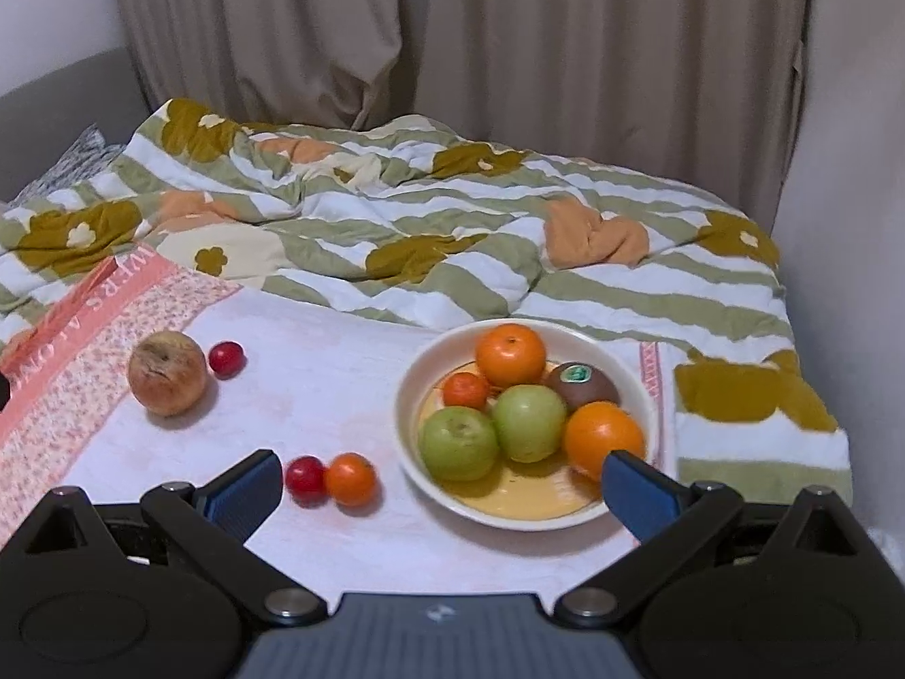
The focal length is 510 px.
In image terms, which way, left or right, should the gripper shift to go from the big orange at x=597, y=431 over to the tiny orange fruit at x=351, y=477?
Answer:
Left
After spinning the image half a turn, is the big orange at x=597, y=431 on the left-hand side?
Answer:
Yes
